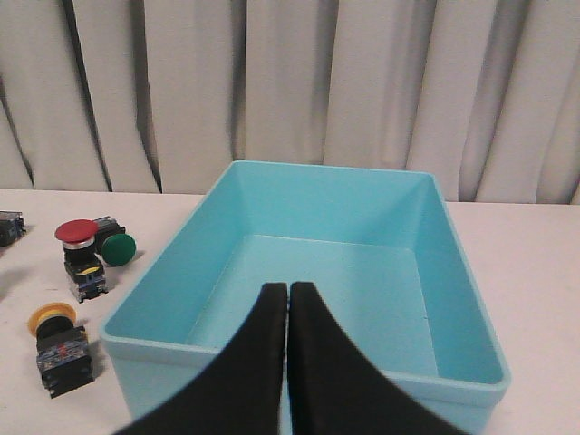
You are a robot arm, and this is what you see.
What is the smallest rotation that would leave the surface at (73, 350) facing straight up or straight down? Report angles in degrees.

approx. 9 degrees

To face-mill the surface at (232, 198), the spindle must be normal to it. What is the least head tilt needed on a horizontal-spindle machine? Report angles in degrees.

approx. 4 degrees

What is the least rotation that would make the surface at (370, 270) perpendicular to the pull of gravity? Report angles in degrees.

approx. 1 degree

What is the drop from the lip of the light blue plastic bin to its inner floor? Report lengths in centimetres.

approx. 10.0 centimeters

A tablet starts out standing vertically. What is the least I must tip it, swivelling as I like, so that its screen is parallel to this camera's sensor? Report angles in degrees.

approx. 27 degrees

